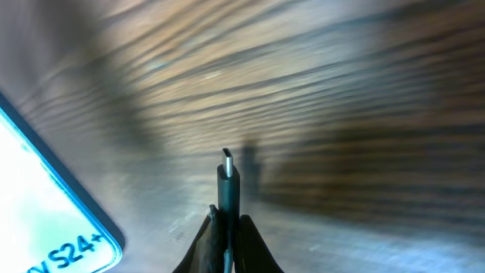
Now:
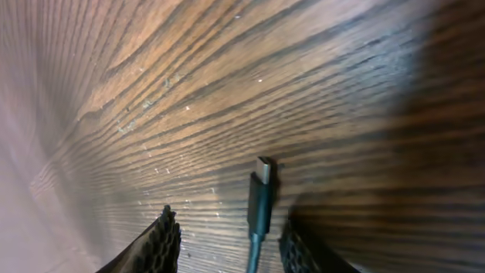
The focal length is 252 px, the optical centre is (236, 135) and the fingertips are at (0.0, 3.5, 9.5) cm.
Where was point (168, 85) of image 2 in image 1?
[187, 46]
